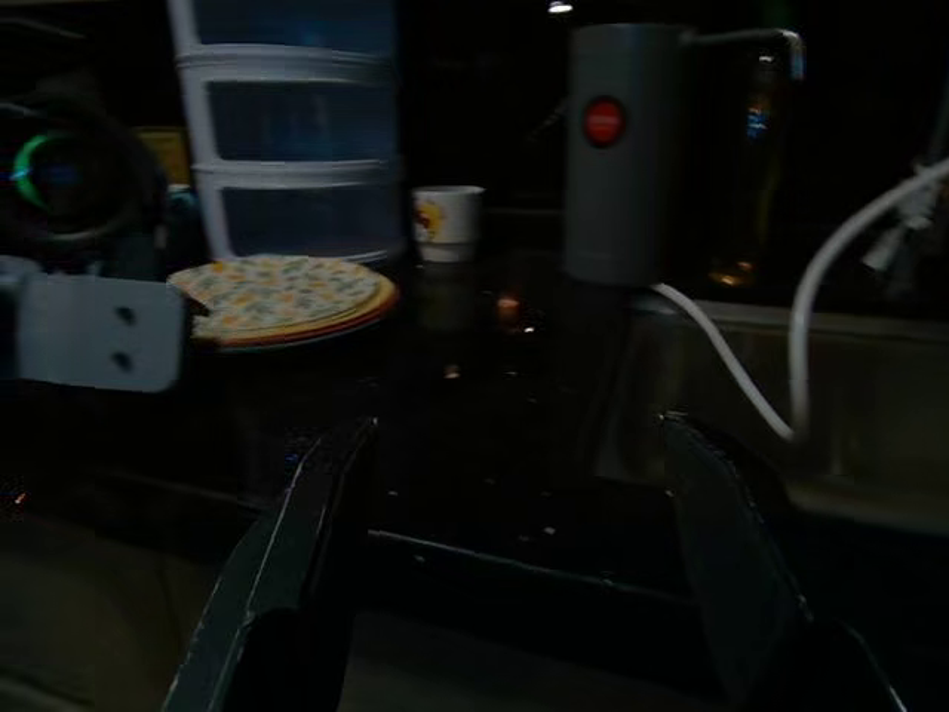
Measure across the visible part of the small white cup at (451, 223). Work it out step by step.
True size ≈ 7.6 cm
Endpoints: (414, 223), (479, 223)
Apparent size = 479 - 414 = 65 px
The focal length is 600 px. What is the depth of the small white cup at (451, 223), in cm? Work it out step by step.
Depth = focal length × true size / apparent size = 600 × 7.6 / 65 = 70.2 cm
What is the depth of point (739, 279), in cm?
64.3
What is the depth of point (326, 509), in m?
0.078
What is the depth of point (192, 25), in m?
0.563
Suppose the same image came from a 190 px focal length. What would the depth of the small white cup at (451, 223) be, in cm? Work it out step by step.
Depth = focal length × true size / apparent size = 190 × 7.6 / 65 = 22.2 cm
